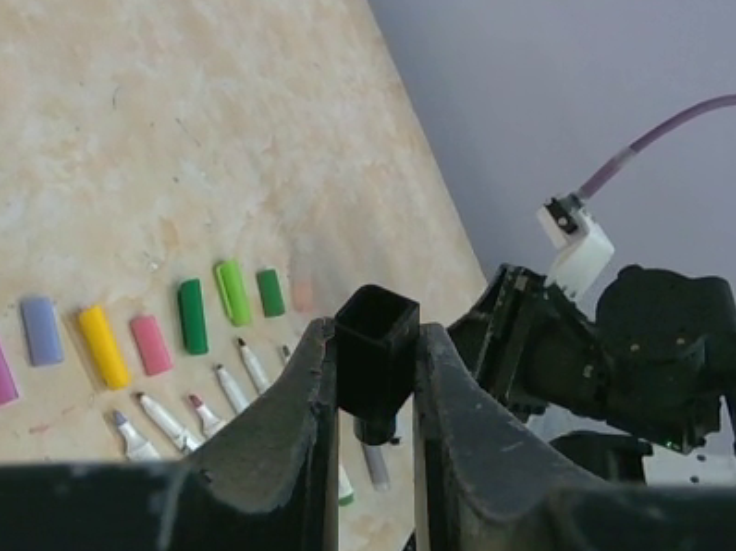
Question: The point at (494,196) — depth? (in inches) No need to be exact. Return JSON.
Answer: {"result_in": 33}

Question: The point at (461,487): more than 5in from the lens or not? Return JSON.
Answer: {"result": false}

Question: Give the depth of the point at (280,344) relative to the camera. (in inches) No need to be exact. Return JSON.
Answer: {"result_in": 19}

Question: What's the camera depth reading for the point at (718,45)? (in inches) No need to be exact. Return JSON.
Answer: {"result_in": 27}

